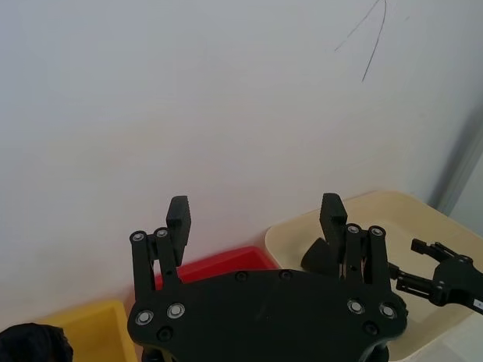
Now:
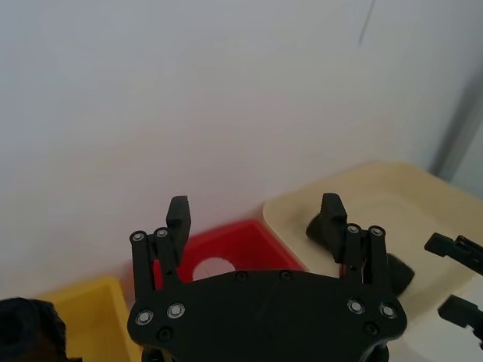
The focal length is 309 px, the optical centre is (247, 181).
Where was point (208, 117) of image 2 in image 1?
[215, 151]
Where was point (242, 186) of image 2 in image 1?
[245, 214]
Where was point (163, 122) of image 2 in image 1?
[173, 156]
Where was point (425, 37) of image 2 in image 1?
[425, 75]
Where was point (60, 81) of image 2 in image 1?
[81, 120]
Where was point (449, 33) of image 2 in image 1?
[448, 71]
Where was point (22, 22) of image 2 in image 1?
[52, 70]
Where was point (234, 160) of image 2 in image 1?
[238, 190]
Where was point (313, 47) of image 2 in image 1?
[317, 86]
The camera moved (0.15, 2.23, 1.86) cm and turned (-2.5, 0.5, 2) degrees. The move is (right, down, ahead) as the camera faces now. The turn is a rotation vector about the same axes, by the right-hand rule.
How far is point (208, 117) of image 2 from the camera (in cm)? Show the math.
Same point in image 1: (215, 151)
Lens distortion: small
Without the rotation = (215, 151) rotated by (2.5, -0.5, -2) degrees = (211, 138)
Shift in y = 138 - 117 = 21 px
Pixels from centre = 138 - 181 = -43 px
Depth = (focal length × move down - pixels from centre × move ahead) / shift = (309 × 2.23 - (-43) × 1.86) / 21 = (689.07 - (-79.98)) / 21 = 769.05 / 21 = 36.6 cm
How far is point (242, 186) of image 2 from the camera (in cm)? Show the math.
Same point in image 1: (245, 214)
Lens distortion: small
Without the rotation = (245, 214) rotated by (2.5, -0.5, -2) degrees = (243, 201)
Shift in y = 201 - 186 = 15 px
Pixels from centre = 201 - 181 = 20 px
Depth = (focal length × move down - pixels from centre × move ahead) / shift = (309 × 2.23 - 20 × 1.86) / 15 = (689.07 - 37.2) / 15 = 651.87 / 15 = 43.5 cm
